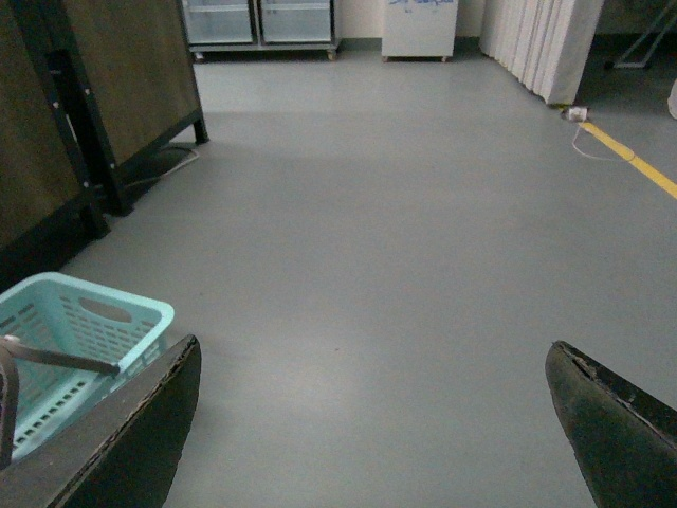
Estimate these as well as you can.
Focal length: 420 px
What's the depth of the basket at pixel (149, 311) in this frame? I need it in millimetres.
632 millimetres
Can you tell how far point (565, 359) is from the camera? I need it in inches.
3.6 inches
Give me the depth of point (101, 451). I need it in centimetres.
6.4 centimetres
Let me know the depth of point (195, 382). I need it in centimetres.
9.4 centimetres
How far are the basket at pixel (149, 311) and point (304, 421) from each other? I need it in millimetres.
301 millimetres
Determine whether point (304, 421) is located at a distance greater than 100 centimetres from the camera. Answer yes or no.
No
